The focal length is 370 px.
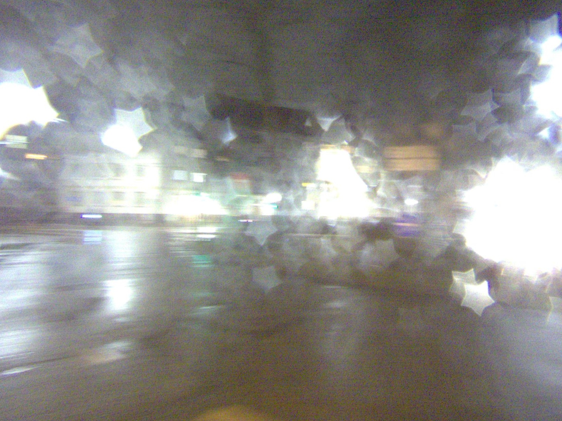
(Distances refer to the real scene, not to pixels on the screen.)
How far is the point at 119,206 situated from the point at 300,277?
4022cm

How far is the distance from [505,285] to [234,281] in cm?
539

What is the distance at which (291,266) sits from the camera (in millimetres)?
9910

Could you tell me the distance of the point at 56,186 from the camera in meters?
52.8

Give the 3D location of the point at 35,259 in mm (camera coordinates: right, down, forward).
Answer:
(-7121, 1387, 11095)

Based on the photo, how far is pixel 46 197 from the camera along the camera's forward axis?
5324 cm

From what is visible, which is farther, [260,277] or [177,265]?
[177,265]

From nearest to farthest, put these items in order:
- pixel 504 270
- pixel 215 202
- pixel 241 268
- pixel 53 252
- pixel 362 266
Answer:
pixel 504 270 < pixel 362 266 < pixel 241 268 < pixel 53 252 < pixel 215 202

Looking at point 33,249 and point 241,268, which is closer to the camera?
point 241,268

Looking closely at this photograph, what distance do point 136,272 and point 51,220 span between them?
39.5m

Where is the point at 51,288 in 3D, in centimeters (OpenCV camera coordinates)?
(-433, 143, 716)

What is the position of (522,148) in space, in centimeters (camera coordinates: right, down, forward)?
(641, -157, 965)

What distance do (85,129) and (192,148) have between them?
1212cm

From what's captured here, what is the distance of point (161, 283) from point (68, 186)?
44200 mm

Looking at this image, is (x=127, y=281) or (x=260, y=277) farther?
(x=260, y=277)

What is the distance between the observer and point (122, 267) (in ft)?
31.8

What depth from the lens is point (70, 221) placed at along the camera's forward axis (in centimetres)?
4190

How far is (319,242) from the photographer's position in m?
11.9

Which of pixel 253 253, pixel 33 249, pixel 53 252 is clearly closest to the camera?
pixel 253 253

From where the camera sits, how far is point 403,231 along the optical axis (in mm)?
8517

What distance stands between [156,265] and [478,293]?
7.72m

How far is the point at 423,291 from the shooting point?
7663 mm

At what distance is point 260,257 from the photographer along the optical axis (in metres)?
11.2
